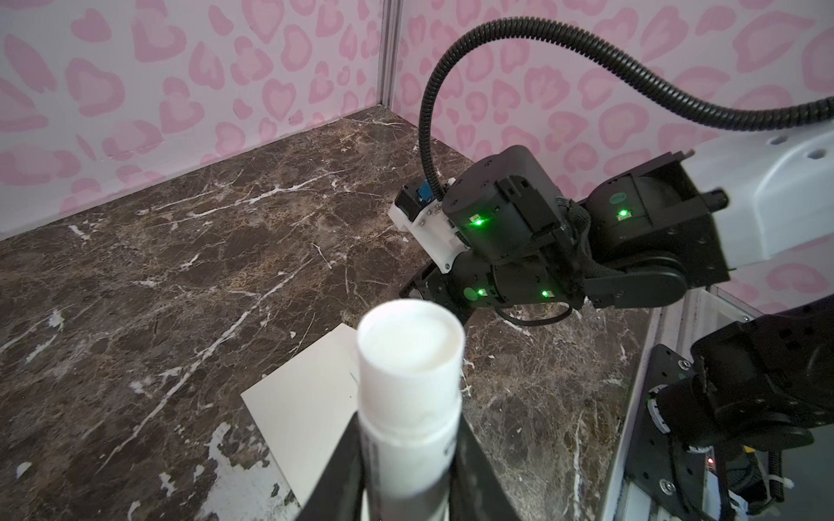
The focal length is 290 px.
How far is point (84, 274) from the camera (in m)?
0.357
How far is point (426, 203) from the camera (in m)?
0.293
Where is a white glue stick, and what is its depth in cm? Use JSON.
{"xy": [415, 386], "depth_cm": 5.6}
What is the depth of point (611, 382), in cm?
38.0
